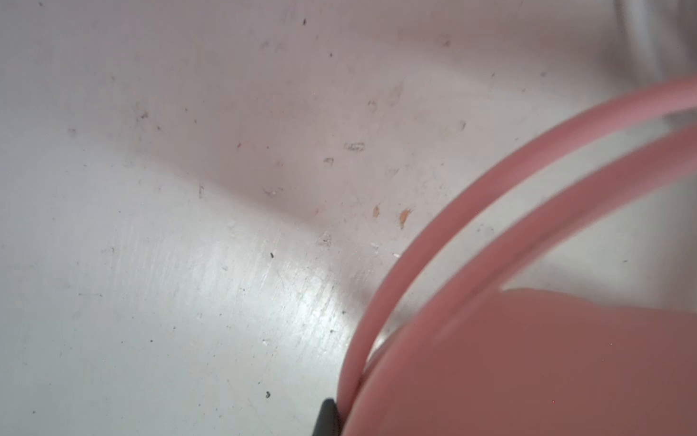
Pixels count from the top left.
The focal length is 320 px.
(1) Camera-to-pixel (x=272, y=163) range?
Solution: 12.9 centimeters
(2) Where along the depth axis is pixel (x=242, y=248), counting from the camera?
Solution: 13.7 centimeters
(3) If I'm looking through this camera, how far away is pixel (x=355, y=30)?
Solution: 11.9 centimeters
